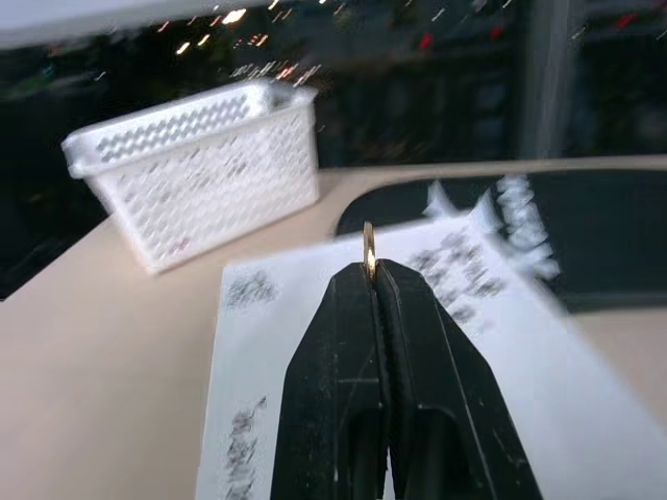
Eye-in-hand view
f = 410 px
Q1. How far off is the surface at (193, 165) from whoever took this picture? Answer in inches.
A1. 15.5 in

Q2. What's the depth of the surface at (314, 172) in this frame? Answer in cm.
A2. 45.8 cm

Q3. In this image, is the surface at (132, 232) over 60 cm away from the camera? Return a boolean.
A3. false

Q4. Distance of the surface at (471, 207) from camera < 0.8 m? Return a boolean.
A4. true

